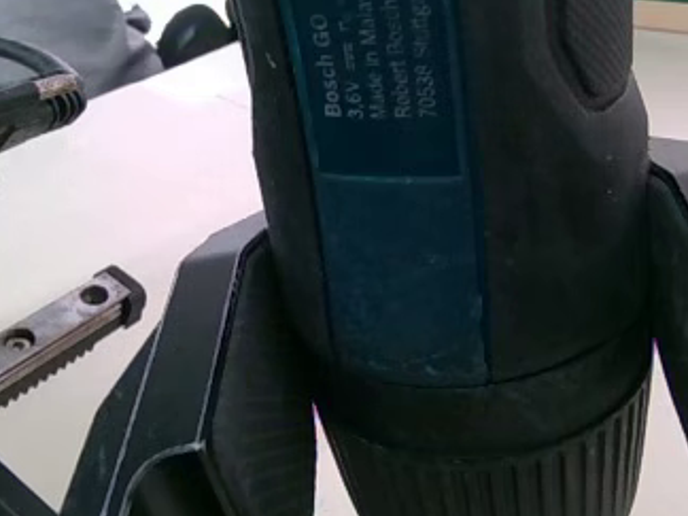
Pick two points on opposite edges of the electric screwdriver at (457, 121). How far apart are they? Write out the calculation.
Real size ≈ 3.3 cm
Edge pixels: (255, 130), (643, 114)
Size in pixels = √((643 - 255)² + (130 - 114)²) = 388 px
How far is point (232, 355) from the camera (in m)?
0.069
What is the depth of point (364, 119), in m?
0.066
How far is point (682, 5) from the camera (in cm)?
52.0
